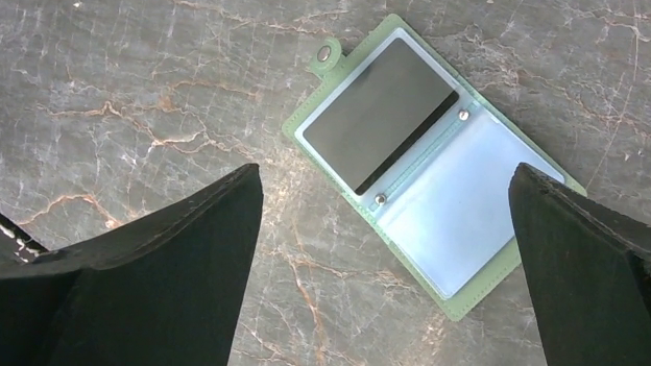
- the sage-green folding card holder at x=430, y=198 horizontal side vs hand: Right
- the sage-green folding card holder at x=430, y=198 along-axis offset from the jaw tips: 0.05 meters
